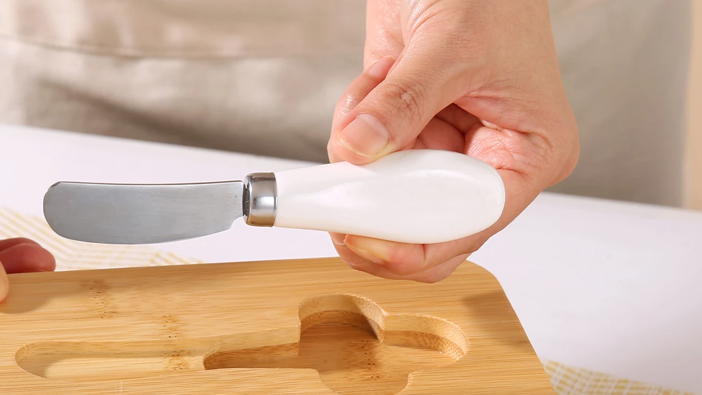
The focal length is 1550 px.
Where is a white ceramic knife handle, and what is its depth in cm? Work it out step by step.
Location: (393, 197)
Endpoints: (276, 201), (504, 195)
Span in pixels = √((504 − 276)² + (201 − 195)²) = 228 px
Physical span ≈ 6.4 cm
Depth = focal length × physical span / span in pixels = 1550 × 6.4 / 228 = 43.5 cm
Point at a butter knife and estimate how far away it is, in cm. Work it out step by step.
Location: (295, 201)
Endpoints: (44, 211), (504, 193)
Span in pixels = √((504 − 44)² + (211 − 193)²) = 460 px
Physical span ≈ 13.0 cm
Depth = focal length × physical span / span in pixels = 1550 × 13.0 / 460 = 43.8 cm
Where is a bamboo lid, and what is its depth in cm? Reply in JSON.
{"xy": [239, 376], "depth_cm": 44.0}
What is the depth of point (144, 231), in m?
0.451
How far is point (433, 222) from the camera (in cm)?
43.5
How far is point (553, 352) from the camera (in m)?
0.566
